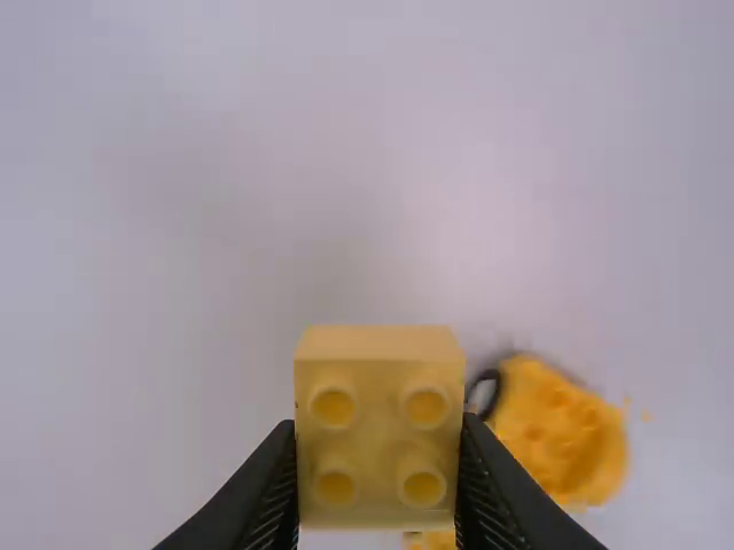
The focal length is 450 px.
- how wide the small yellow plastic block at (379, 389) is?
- approximately 3.3 centimetres
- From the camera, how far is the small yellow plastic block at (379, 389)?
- approximately 8.8 centimetres
